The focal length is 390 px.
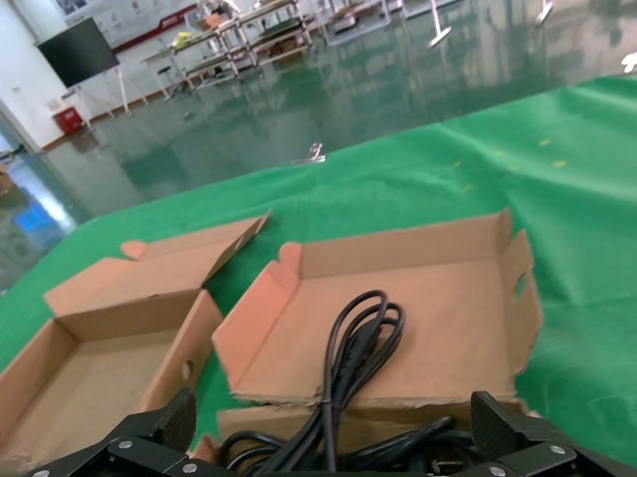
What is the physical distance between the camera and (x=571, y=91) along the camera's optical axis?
0.578 m

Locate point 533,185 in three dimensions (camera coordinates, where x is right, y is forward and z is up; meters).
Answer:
(0.245, 0.444, 0.063)

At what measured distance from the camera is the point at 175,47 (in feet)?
17.550

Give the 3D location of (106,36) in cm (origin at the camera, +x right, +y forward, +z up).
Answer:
(-333.4, 599.2, 317.4)

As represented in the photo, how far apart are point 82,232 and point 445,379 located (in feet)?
2.918

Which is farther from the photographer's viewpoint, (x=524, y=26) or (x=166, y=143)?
(x=166, y=143)

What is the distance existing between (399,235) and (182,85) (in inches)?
247.51

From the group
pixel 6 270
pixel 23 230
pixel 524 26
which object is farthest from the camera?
pixel 23 230

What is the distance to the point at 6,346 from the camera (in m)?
0.596

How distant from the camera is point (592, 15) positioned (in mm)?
2714

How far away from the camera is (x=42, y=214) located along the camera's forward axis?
409.2 cm

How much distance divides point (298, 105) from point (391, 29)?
1.641 m

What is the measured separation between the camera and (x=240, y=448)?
0.979 feet

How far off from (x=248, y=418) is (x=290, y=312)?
127 millimetres

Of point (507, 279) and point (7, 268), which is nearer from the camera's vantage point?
point (507, 279)

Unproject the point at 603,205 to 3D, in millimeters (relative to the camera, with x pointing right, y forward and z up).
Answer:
(281, 383, 35)

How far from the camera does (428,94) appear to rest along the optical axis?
2.709 metres

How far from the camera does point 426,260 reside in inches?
16.13

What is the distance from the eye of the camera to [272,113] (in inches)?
144.74

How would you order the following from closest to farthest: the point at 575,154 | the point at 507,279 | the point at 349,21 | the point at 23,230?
the point at 507,279 → the point at 575,154 → the point at 23,230 → the point at 349,21

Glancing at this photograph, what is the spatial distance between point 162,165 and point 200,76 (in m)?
2.588

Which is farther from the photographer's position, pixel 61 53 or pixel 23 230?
pixel 61 53

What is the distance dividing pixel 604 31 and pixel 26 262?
15.462ft
